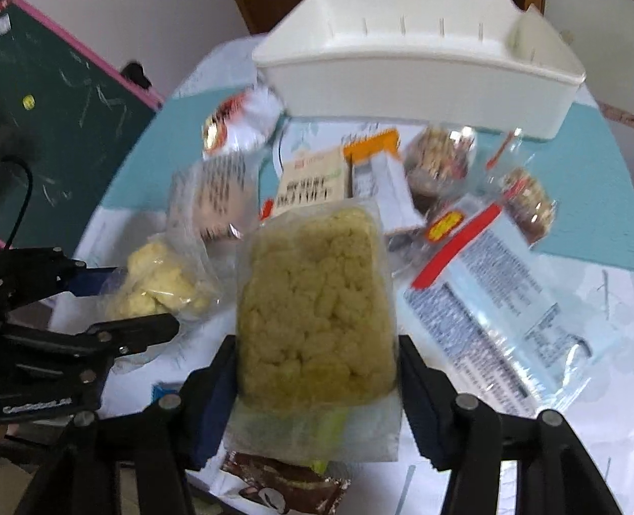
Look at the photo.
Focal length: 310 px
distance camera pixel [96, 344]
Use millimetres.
It's about 106 millimetres away.
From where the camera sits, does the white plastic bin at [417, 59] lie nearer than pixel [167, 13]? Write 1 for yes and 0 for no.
1
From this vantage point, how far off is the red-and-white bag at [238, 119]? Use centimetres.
27.5 centimetres or so.
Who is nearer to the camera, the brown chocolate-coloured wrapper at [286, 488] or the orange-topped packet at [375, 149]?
The brown chocolate-coloured wrapper, it seems.
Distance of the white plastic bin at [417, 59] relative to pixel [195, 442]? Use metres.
About 0.274 metres.
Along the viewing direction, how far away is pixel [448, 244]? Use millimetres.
It's about 178 millimetres away.
